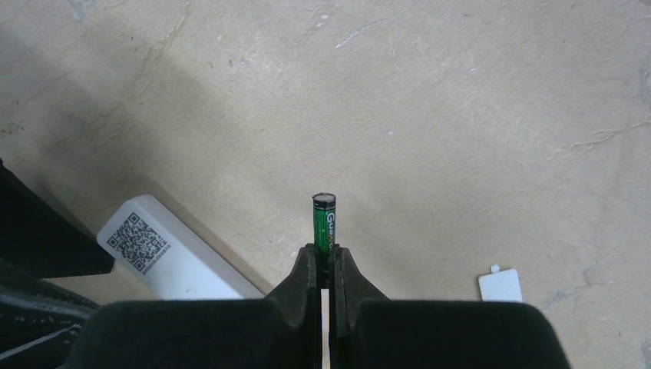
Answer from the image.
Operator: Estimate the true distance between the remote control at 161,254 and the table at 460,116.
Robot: About 18.8 centimetres.
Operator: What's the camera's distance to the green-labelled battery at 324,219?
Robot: About 12.5 centimetres.
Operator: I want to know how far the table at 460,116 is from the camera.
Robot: About 19.2 centimetres.
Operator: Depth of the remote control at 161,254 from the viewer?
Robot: About 18.8 centimetres.
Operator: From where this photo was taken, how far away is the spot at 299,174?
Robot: About 20.0 centimetres.
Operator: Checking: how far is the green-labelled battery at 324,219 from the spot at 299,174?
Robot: About 7.9 centimetres.
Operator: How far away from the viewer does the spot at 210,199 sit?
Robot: About 20.3 centimetres.
